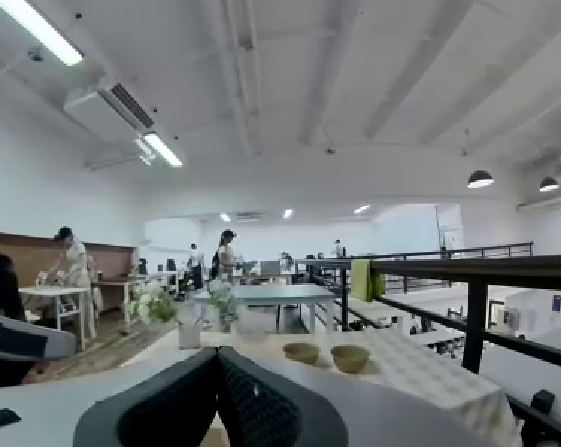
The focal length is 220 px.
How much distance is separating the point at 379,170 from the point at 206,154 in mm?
3766

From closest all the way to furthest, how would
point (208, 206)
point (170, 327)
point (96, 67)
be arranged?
point (96, 67), point (170, 327), point (208, 206)

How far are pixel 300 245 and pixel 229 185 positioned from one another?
2.58 metres

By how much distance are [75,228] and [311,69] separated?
168.21 inches

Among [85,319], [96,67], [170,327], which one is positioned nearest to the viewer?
[96,67]

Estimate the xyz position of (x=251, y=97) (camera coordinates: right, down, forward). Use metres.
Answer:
(-0.358, -1.895, 3.187)

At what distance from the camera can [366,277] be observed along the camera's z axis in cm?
145.2

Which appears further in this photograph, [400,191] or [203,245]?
[203,245]

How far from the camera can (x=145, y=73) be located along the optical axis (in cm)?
224.4

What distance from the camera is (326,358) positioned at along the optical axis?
0.68 m

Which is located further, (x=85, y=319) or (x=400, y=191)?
(x=400, y=191)

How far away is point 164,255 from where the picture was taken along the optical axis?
5584 millimetres

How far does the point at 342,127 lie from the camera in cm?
448.6

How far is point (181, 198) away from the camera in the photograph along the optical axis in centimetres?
465.7

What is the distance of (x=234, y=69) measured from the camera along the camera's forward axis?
2492mm

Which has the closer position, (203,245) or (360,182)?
(360,182)

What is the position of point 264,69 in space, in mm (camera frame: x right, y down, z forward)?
(-115, -2104, 2821)

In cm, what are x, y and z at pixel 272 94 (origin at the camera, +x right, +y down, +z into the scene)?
(-5.1, -201.6, 336.0)

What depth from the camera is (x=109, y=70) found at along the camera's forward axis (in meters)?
1.84

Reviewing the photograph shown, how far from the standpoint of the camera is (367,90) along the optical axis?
3.52 m

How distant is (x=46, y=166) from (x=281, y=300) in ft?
11.49

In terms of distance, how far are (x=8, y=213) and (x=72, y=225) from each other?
1.10 metres

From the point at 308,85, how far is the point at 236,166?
7.372ft
